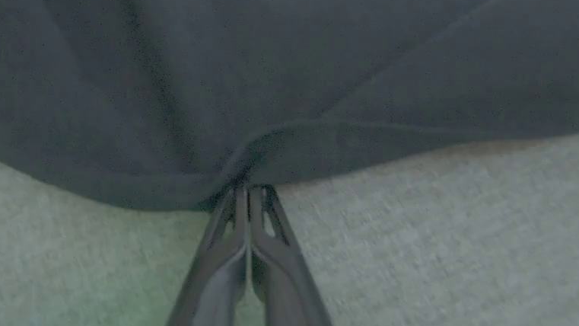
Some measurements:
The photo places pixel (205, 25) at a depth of 5.4in.
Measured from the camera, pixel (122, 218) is 4.4in away.
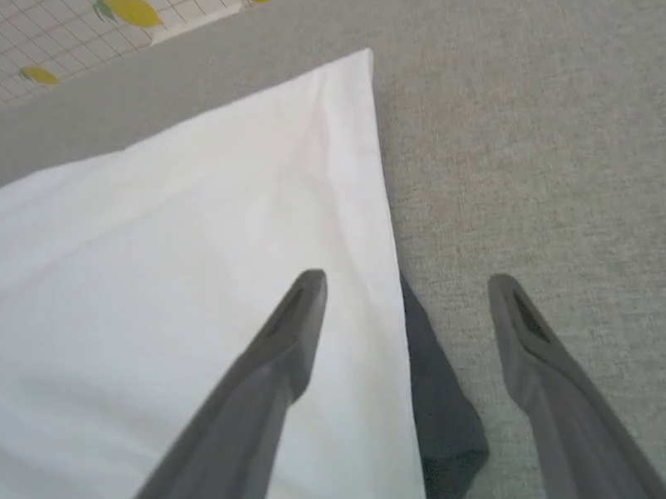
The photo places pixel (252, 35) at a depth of 11.4in.
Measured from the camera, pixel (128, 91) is 12.7in away.
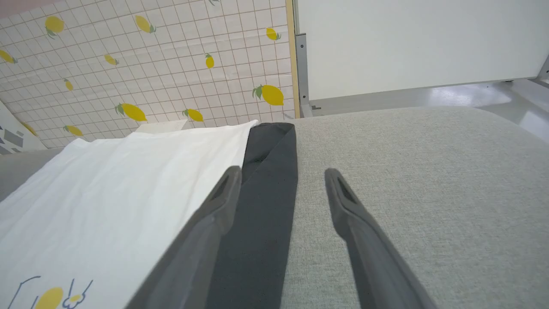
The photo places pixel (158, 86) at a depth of 31.9in.
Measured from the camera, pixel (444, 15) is 30.1in away.
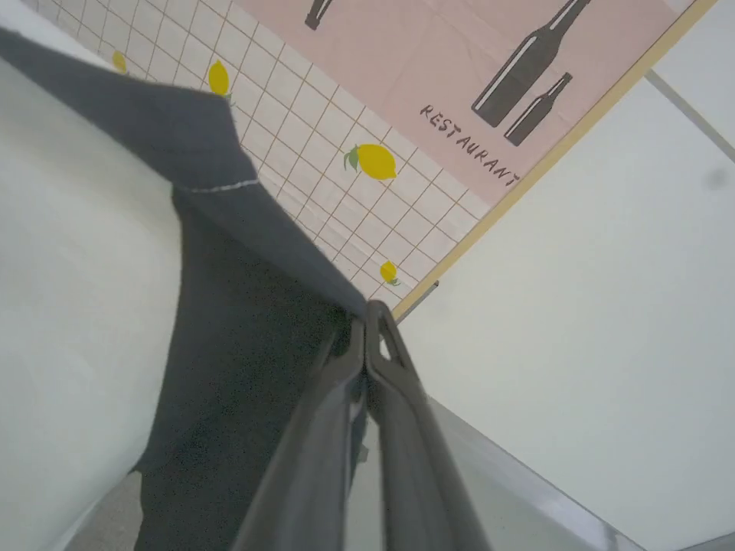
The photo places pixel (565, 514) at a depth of 43.7in.
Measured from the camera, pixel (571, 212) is 27.0in away.
